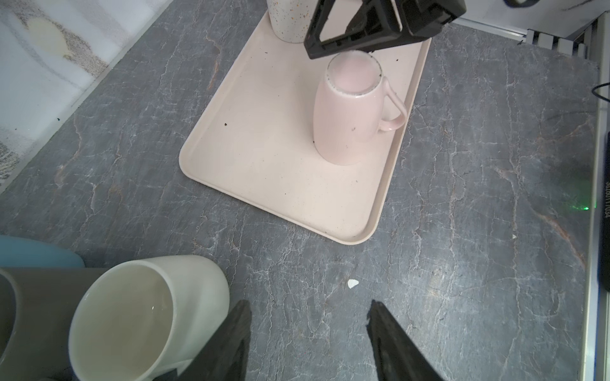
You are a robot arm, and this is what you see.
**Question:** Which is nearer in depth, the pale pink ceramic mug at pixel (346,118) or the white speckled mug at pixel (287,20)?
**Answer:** pale pink ceramic mug

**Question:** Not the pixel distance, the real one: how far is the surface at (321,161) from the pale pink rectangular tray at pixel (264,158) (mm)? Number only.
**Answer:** 77

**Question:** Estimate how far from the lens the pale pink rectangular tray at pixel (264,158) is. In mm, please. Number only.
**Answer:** 288

